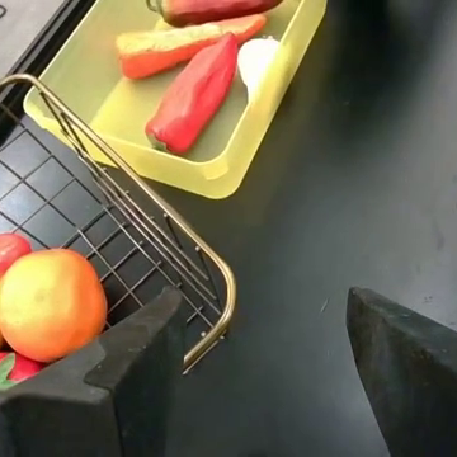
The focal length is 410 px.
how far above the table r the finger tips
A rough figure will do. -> 18 centimeters
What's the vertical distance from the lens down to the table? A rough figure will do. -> 29 centimeters
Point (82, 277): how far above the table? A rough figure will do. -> 5 centimeters
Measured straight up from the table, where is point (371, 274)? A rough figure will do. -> 0 centimeters
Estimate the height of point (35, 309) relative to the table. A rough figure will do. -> 7 centimeters
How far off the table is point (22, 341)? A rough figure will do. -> 6 centimeters
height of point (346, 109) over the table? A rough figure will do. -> 0 centimeters
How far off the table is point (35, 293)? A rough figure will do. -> 7 centimeters
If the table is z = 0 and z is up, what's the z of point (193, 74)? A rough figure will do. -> 3 centimeters
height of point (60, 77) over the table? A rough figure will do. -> 6 centimeters
